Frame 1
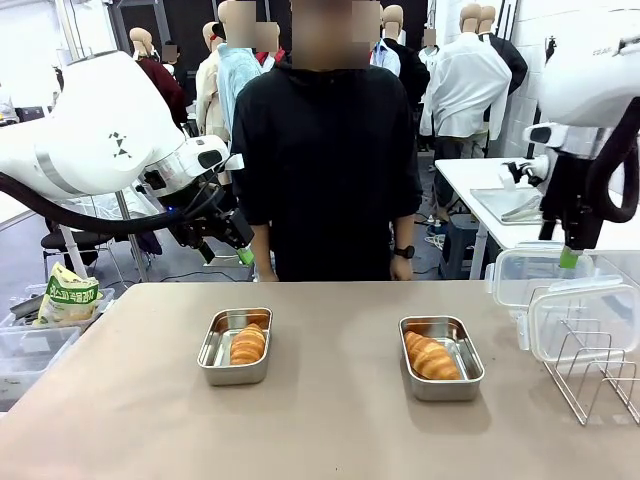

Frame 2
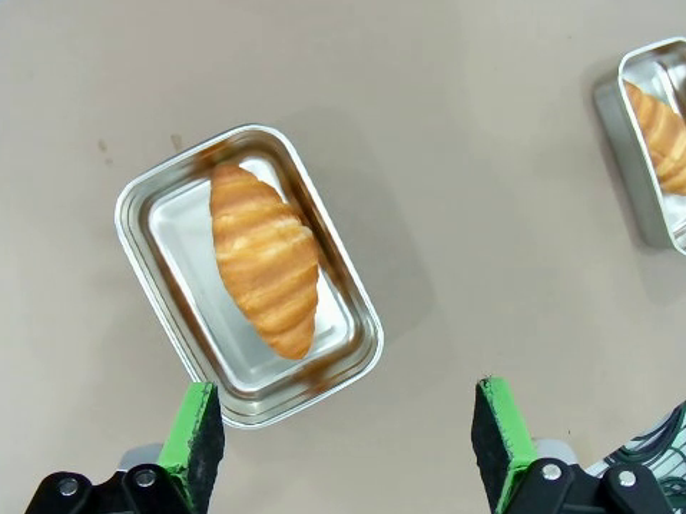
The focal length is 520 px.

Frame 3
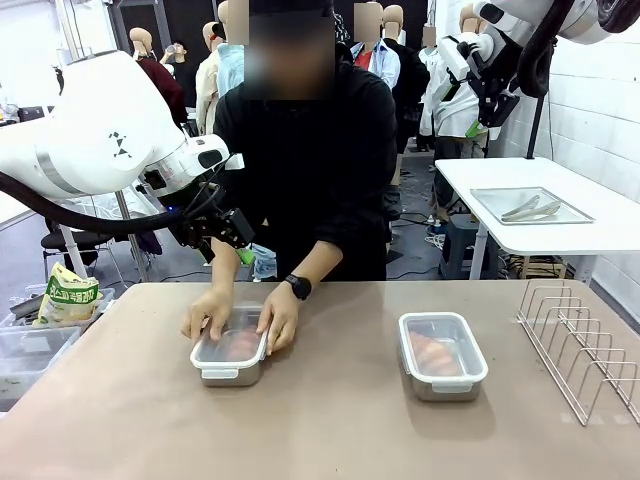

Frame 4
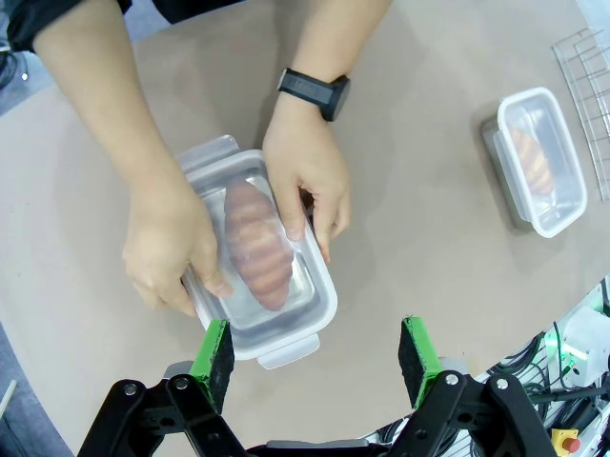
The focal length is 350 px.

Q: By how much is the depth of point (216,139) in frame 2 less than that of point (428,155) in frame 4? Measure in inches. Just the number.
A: 3.0
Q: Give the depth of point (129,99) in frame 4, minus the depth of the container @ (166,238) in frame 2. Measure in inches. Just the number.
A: -5.2
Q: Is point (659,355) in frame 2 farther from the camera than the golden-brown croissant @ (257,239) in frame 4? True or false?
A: True.
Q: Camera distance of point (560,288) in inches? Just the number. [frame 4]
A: 17.6
